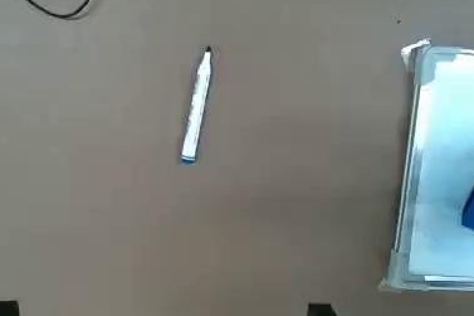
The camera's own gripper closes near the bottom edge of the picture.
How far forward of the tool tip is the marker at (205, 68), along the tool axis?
approx. 42.2 cm
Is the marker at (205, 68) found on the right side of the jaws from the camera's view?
yes
